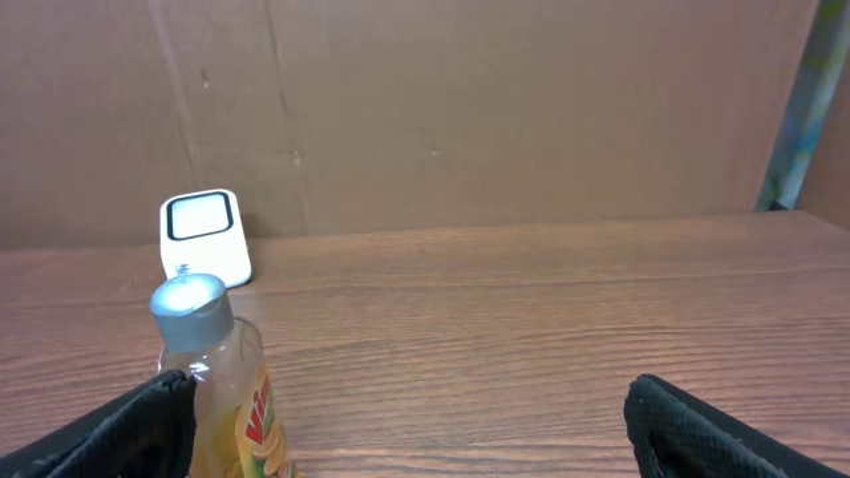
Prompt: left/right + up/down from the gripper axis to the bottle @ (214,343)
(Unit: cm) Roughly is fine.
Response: 9 centimetres to the left / 5 centimetres down

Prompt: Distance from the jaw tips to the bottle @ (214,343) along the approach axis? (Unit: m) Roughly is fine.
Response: 0.08 metres

